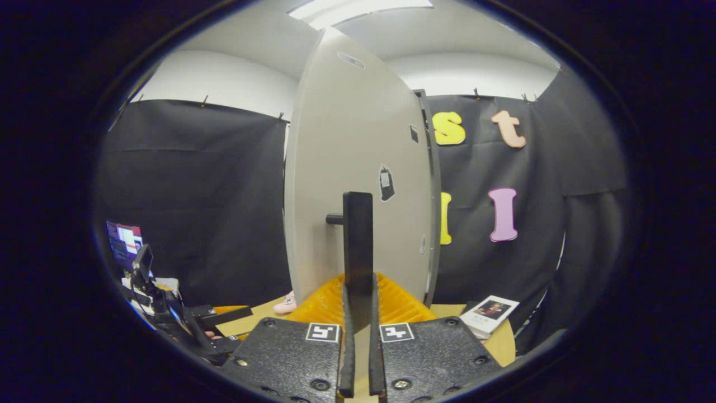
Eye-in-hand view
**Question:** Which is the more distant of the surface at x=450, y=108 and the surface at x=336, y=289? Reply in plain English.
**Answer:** The farther one is the surface at x=450, y=108.

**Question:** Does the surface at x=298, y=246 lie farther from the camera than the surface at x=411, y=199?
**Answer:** No

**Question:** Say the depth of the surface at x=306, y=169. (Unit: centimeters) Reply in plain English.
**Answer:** Estimated at 12.9 cm.

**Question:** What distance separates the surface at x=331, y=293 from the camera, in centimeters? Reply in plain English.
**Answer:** About 11.1 cm from the camera.

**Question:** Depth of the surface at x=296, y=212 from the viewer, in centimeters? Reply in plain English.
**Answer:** Roughly 12.2 cm.

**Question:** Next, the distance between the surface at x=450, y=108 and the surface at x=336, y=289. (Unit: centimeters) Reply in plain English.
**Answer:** It's about 113.0 cm.

